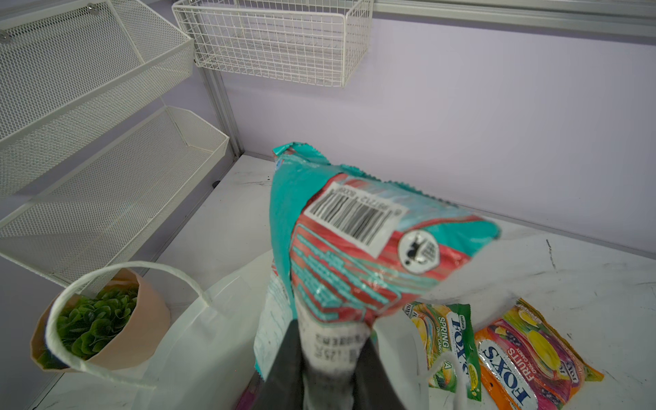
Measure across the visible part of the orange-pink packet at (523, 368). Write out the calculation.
Physical size ≈ 15.6 cm
Edge pixels: (490, 394), (562, 338)
Apparent size = √((562 − 490)² + (394 − 338)²) = 91 px
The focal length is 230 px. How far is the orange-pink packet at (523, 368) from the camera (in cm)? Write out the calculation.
Distance = focal length × physical size / apparent size = 230 × 15.6 / 91 = 39.4 cm
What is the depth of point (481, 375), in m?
0.37
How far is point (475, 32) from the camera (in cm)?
36.9
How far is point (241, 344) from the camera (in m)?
0.28
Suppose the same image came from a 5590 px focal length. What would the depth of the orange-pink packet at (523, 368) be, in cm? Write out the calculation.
Distance = focal length × physical size / apparent size = 5590 × 15.6 / 91 = 958.3 cm
